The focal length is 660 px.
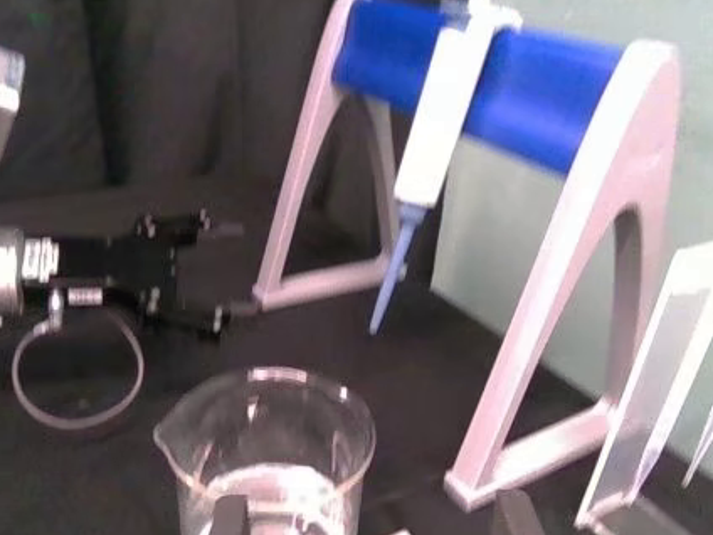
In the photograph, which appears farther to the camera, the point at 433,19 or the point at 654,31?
the point at 654,31

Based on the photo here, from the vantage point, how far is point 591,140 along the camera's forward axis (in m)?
0.35

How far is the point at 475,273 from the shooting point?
104.5cm

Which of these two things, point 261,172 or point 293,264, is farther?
point 261,172

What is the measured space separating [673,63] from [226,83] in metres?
0.63

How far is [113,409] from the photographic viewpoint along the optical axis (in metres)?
0.43

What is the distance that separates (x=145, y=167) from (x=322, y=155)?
0.24 meters

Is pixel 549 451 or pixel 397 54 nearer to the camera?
pixel 549 451

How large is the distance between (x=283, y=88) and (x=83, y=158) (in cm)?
27.6

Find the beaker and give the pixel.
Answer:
[264, 455]

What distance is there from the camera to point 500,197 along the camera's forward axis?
97.1 centimetres

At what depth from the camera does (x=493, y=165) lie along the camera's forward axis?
3.179ft

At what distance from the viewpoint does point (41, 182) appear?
31.37 inches

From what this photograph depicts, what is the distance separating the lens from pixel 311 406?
33.5 centimetres

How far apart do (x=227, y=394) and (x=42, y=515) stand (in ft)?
0.54

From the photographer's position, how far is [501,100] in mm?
413

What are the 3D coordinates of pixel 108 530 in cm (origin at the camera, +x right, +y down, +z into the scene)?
(-14.7, 15.6, 37.6)

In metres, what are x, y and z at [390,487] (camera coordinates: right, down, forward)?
(0.023, 0.148, 0.440)
